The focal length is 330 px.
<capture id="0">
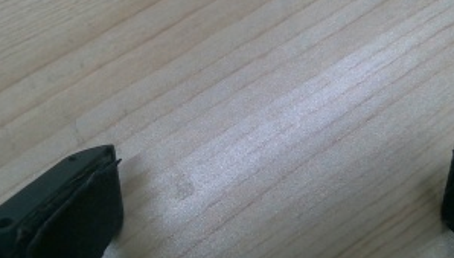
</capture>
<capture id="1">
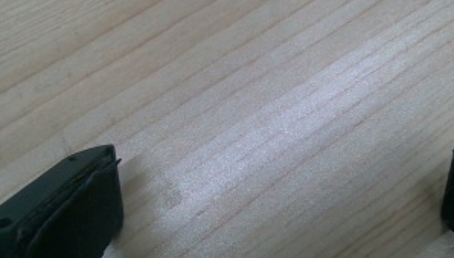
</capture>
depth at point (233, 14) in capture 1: 11 cm
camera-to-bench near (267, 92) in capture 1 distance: 11 cm
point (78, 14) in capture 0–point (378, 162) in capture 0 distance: 11 cm
